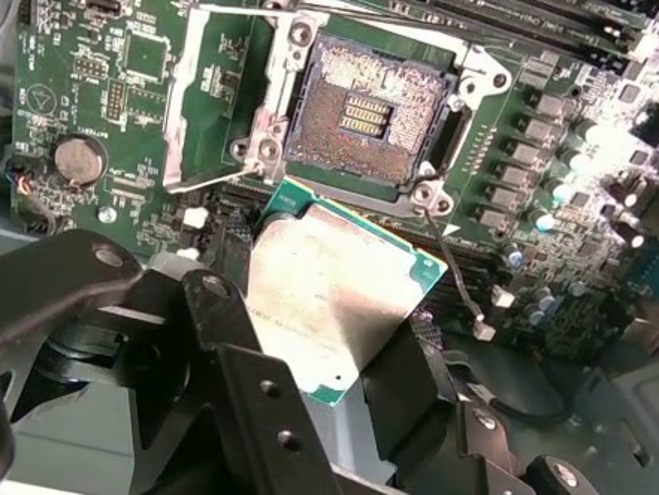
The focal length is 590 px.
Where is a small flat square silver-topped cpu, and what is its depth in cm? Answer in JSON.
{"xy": [326, 292], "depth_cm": 14.4}
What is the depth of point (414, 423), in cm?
12.3
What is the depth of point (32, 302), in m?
0.089
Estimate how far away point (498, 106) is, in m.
0.242
